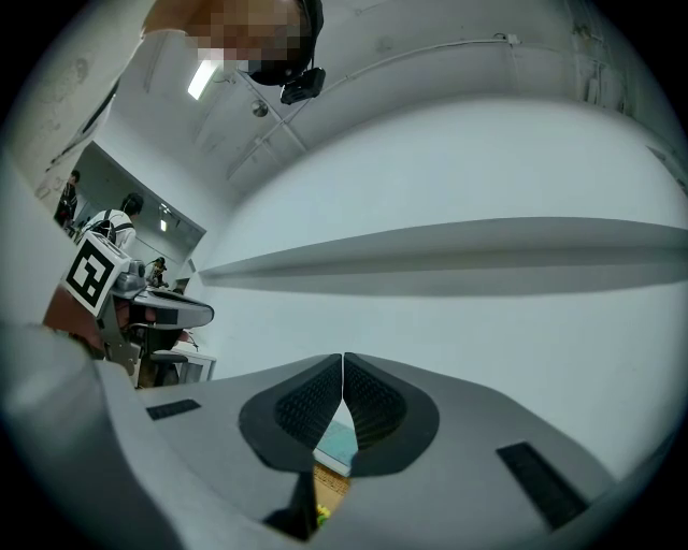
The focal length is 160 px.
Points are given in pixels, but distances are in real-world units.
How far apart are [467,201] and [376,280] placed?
16.26 inches

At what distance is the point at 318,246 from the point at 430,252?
444mm

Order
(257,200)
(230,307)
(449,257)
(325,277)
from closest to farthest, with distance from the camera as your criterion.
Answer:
(449,257) < (325,277) < (230,307) < (257,200)

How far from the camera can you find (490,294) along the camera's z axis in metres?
0.387

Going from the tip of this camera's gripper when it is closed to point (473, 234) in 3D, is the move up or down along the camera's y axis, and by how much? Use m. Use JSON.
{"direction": "up", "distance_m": 0.162}

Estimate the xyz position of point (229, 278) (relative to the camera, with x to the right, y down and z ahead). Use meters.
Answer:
(-1.190, 0.081, 1.508)

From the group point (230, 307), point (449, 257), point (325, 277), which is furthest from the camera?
point (230, 307)

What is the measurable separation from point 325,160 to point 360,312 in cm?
124.6

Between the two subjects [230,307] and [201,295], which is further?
[201,295]

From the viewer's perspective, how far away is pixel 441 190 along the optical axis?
18.09 inches

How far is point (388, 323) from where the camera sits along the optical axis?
521 millimetres

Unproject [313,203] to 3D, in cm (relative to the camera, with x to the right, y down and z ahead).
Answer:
(-16.7, -38.6, 87.9)

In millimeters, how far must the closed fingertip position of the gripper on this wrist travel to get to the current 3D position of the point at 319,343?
574

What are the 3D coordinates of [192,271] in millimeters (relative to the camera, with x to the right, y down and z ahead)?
(-2541, 3, 2179)

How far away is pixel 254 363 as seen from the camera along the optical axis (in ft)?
2.471

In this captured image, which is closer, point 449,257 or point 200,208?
point 449,257

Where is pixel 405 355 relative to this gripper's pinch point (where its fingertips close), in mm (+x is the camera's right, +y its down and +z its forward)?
(200, 204, 339)

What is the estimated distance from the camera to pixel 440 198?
449 millimetres

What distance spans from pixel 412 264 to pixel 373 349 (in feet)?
1.091

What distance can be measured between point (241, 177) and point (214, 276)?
1.875 meters

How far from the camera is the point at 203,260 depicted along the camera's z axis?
2230mm

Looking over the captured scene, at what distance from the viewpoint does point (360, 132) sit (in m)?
1.194

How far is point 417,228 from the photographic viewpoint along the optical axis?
0.457m

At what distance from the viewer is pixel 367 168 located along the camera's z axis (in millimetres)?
776

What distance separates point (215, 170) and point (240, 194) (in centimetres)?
69.7

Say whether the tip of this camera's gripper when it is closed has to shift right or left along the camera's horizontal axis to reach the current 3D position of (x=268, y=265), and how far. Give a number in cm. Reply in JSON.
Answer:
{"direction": "left", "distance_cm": 50.1}

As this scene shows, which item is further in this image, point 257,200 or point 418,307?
point 257,200
